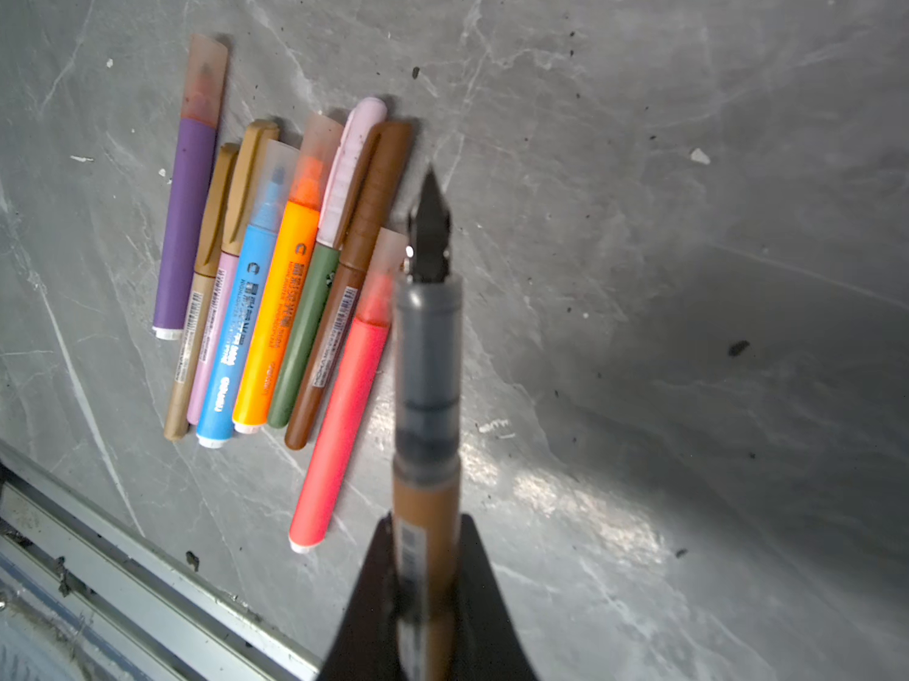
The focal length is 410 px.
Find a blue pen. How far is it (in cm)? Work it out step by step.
Location: (214, 428)
Opposite edges: (210, 447), (284, 144)
Span in the image = sqrt((284 - 210)^2 + (447 - 144)^2) = 312 px
Real span ≈ 13.3 cm
Depth = focal length * real span / span in the image = 410 * 13.3 / 312 = 17.5 cm
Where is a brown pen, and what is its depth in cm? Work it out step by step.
Location: (389, 142)
Opposite edges: (290, 448), (395, 122)
Span in the image = sqrt((395 - 290)^2 + (448 - 122)^2) = 342 px
Real span ≈ 13.6 cm
Depth = focal length * real span / span in the image = 410 * 13.6 / 342 = 16.3 cm
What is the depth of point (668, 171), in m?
0.140
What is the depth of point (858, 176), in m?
0.124
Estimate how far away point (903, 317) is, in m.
0.121
